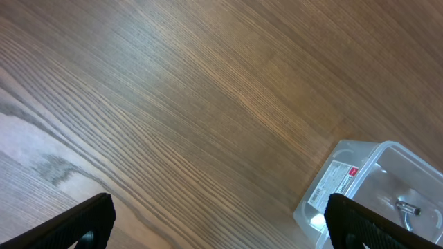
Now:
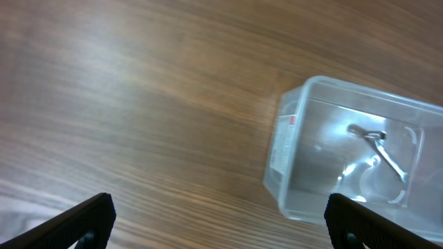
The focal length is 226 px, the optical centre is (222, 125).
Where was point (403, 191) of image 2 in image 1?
out of view
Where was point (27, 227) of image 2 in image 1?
[67, 177]
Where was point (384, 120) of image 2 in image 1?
[418, 195]
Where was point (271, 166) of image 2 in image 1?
[309, 203]
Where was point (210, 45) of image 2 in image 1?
[293, 72]
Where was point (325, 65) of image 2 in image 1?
[386, 127]
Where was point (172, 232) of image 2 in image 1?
[194, 230]
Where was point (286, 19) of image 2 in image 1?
[368, 73]
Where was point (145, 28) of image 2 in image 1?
[243, 34]
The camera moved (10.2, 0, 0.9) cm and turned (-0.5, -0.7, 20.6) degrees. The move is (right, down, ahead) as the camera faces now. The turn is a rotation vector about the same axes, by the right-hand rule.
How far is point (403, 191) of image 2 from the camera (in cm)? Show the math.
In image 1: out of view, so can't triangulate
Depth by eye ≈ 41.6 cm
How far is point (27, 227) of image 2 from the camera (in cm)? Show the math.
In image 1: (67, 177)
Lens distortion: small
Corrected for the turn = (67, 177) rotated by (0.5, 0.7, -20.6) degrees = (99, 225)
Shift in x = 99 - 27 = 72 px
Pixels from centre = 99 - 222 = -123 px
Depth = (focal length * move right - pixels from centre * move ahead) / shift = (226 * 10.2 - (-123) * 0.9) / 72 = (2305.2 - (-110.7)) / 72 = 2415.9 / 72 = 33.6 cm
